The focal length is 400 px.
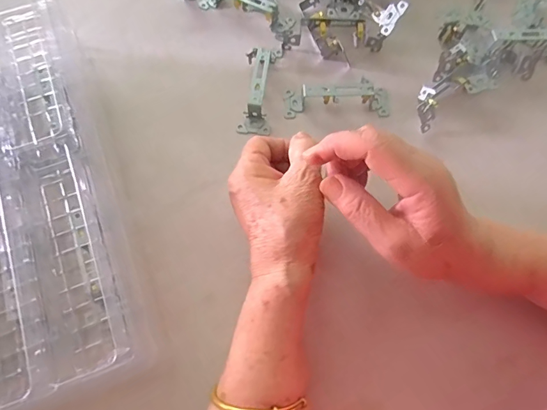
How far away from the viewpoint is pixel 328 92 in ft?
1.266

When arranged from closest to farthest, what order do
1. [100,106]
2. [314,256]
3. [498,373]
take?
[314,256] → [498,373] → [100,106]

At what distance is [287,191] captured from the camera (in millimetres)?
285

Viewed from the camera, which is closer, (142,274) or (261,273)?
(261,273)

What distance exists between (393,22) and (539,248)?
241mm

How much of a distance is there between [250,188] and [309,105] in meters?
0.150

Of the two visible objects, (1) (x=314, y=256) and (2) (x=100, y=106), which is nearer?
(1) (x=314, y=256)

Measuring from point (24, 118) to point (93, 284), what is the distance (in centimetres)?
15.5

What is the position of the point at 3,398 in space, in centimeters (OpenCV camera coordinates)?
(-17.7, 12.7, 26.2)

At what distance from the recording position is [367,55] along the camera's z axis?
42.4cm

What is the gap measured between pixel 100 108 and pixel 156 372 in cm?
24.6

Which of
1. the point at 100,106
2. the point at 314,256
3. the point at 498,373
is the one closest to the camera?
the point at 314,256

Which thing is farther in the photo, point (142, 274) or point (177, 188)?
point (177, 188)

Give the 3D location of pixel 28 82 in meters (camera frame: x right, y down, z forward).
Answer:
(-0.209, -0.105, 0.342)

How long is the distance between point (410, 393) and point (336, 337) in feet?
0.232

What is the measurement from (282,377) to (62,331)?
154mm

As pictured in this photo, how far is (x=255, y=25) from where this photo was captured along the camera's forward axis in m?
0.435

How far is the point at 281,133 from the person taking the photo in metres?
0.392

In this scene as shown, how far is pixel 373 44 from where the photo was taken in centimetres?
41.2

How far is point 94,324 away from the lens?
11.03 inches

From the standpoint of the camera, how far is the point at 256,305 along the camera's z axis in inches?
10.72

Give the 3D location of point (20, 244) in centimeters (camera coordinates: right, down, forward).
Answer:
(-18.3, 2.9, 28.9)

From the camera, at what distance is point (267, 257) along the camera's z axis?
0.916ft
